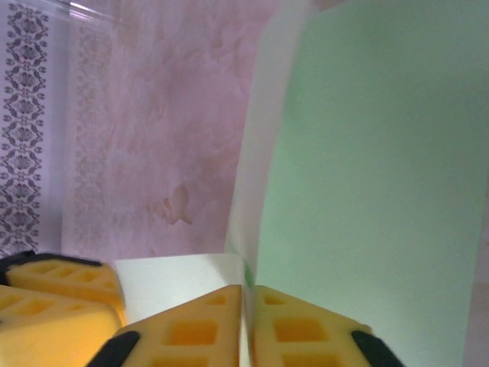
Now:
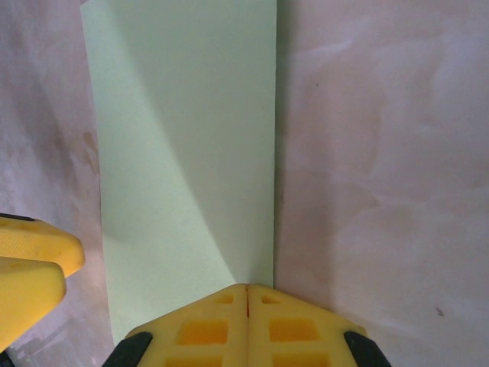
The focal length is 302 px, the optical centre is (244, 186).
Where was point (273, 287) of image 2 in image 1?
moved
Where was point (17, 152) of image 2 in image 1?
[120, 219]
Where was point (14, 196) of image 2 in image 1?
[112, 253]
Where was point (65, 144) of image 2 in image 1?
[151, 208]
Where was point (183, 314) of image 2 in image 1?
on the gripper
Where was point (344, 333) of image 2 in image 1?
on the gripper
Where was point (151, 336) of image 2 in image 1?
on the gripper
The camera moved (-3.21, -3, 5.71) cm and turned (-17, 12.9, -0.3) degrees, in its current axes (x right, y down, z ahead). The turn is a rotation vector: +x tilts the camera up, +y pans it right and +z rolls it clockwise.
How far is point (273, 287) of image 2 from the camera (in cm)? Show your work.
In image 1: it moved, so can't triangulate
Depth by eye ~ 8.8 cm
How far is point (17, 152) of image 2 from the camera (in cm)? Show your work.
In image 1: (120, 219)
Lens distortion: small
Corrected for the turn = (120, 219) rotated by (17, -12.9, 0.3) degrees = (28, 126)
Parallax in y = 126 - 152 = -26 px
Pixels from centre = 126 - 186 = -60 px
Depth = (focal length * move down - pixels from centre * move ahead) / parallax = (302 * (-3) - (-60) * 5.71) / (-26) = (-906 - (-342.6)) / (-26) = -563.4 / (-26) = 21.7 cm
